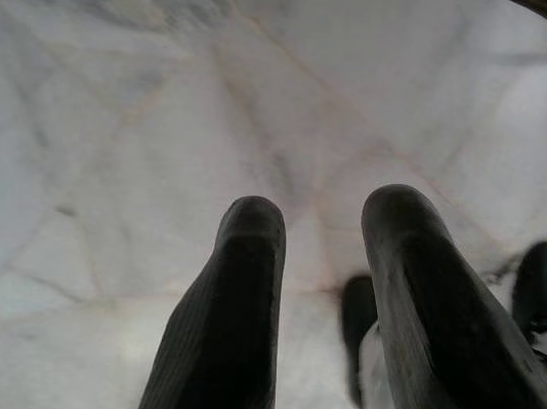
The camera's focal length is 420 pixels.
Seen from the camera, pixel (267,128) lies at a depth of 648 mm.
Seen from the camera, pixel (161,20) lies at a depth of 679 mm.
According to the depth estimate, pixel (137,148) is 684 mm from the camera.
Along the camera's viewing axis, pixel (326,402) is 637 mm out.
